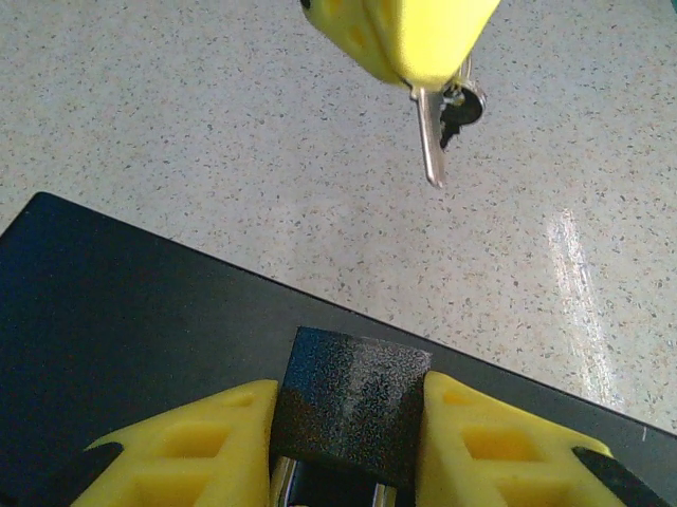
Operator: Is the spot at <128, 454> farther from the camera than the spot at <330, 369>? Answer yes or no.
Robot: no
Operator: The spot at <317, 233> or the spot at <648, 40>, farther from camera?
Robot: the spot at <648, 40>
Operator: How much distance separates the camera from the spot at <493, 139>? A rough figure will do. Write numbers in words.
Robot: thirty-three centimetres
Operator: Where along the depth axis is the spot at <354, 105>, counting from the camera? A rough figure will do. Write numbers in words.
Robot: thirty-five centimetres
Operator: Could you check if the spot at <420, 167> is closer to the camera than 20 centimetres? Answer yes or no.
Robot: no
